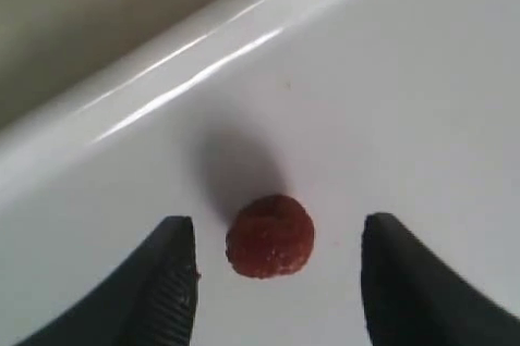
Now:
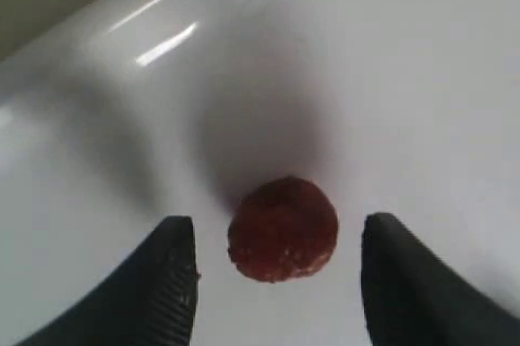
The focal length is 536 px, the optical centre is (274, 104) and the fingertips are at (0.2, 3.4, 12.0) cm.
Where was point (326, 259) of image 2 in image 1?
[305, 259]
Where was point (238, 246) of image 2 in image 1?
[234, 248]
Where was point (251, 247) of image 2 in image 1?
[244, 249]
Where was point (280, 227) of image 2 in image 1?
[268, 233]
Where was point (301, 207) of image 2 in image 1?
[285, 217]
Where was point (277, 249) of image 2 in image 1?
[265, 250]
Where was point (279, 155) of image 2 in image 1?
[267, 176]
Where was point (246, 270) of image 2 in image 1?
[240, 268]
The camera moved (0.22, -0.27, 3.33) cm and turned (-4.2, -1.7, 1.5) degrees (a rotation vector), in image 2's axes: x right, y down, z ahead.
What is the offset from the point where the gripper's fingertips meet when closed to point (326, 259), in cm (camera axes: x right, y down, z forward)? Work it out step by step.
In image 1: (305, 259)
Lens distortion: small
Corrected for the turn = (305, 259) rotated by (4.2, 1.7, -1.5) degrees = (324, 216)
Shift in y = 216 - 259 = -43 px
Pixels from centre = 216 - 104 = 112 px
Depth = (focal length * move down - pixels from centre * move ahead) / shift = (536 * (-0.27) - 112 * 3.33) / (-43) = (-144.72 - 372.96) / (-43) = -517.68 / (-43) = 12.0 cm
Right of the camera = (x - centre x) * depth / focal length = (326 - 274) * 12.0 / 536 = 1.2 cm
Down from the camera = (y - centre y) * depth / focal length = (259 - 104) * 12.0 / 536 = 3.5 cm
Offset = (right, down, depth) - fingertips = (1.2, 3.5, 12.0) - (0.2, 3.4, 12.0) = (1.0, 0.1, 0.0) cm
Would closing now pinch that exact spot? yes
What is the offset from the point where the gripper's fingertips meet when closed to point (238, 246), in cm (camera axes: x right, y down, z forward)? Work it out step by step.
In image 1: (234, 248)
Lens distortion: small
Corrected for the turn = (234, 248) rotated by (4.2, 1.7, -1.5) degrees = (254, 207)
Shift in y = 207 - 246 = -39 px
Pixels from centre = 207 - 104 = 103 px
Depth = (focal length * move down - pixels from centre * move ahead) / shift = (536 * (-0.27) - 103 * 3.33) / (-39) = (-144.72 - 342.99) / (-39) = -487.71 / (-39) = 12.5 cm
Right of the camera = (x - centre x) * depth / focal length = (238 - 274) * 12.5 / 536 = -0.8 cm
Down from the camera = (y - centre y) * depth / focal length = (246 - 104) * 12.5 / 536 = 3.3 cm
Offset = (right, down, depth) - fingertips = (-0.8, 3.3, 12.5) - (0.2, 3.4, 12.0) = (-1.0, -0.1, 0.5) cm
Would closing now pinch that exact spot? yes
